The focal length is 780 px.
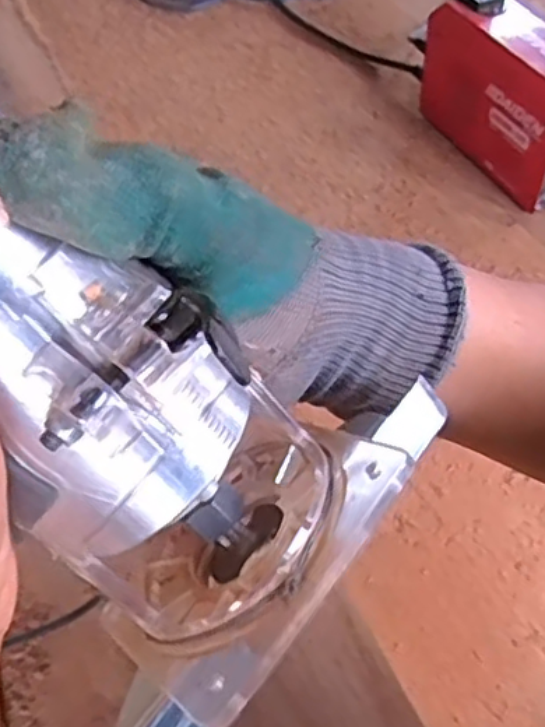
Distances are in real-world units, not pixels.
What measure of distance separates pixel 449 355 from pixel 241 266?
106mm

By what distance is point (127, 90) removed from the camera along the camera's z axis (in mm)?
1170

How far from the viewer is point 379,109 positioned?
111.0cm

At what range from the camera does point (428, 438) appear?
0.881 feet

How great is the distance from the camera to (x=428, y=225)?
3.227 ft

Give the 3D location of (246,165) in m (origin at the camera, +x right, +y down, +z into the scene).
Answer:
(-0.032, -0.281, 1.107)

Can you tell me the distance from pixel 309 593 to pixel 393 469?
0.042m

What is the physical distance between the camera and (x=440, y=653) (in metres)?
0.681

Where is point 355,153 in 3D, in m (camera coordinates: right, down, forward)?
(0.118, -0.291, 1.061)

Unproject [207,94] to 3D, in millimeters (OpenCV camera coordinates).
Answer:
(-91, -399, 1159)

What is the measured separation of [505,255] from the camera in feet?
3.115

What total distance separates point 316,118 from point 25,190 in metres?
0.994

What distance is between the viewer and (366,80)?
1.157 m

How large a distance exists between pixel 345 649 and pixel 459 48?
745 mm

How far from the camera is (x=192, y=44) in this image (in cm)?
121.1

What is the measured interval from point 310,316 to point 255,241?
0.103 feet

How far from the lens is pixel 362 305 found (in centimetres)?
25.4

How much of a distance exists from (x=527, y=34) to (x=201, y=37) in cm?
52.1
